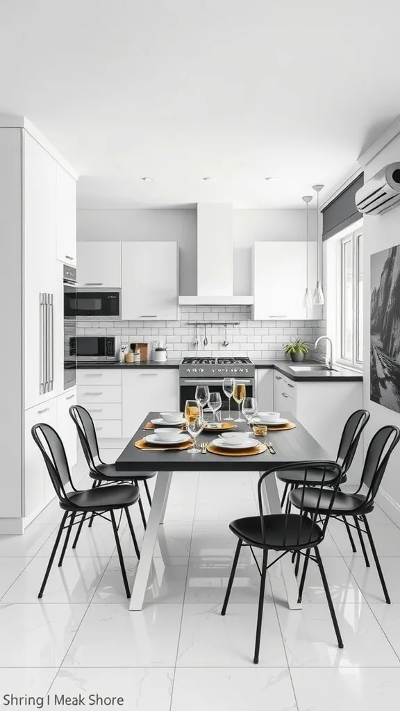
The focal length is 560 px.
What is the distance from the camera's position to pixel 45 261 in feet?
13.3

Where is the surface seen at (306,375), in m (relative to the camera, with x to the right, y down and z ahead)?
(0.93, 0.18, 4.82)

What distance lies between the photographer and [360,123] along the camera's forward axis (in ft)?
12.3

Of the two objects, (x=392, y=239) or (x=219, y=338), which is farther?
(x=219, y=338)

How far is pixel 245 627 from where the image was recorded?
2.50 metres

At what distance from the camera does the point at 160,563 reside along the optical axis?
3.19 meters

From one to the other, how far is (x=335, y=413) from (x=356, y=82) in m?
2.67

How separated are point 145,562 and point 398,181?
108 inches

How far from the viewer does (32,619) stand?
2.57 m

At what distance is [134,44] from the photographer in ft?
8.92

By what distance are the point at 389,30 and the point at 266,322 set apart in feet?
14.1

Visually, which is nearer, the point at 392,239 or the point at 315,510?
the point at 315,510

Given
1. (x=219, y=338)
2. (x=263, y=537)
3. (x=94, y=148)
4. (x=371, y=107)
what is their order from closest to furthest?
(x=263, y=537) → (x=371, y=107) → (x=94, y=148) → (x=219, y=338)

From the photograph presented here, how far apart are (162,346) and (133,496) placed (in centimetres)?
364

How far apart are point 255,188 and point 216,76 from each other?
2.51 metres

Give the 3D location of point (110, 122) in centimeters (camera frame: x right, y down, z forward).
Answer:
(-60, -156, 372)

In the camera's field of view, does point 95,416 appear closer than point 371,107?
No

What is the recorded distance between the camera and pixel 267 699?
201 cm

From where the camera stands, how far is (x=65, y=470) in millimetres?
3084

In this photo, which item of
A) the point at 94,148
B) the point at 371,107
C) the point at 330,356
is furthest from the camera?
the point at 330,356

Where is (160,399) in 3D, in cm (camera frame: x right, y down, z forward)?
(-43, 48, 604)

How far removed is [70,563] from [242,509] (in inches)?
56.3

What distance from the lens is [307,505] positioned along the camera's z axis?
9.29 ft
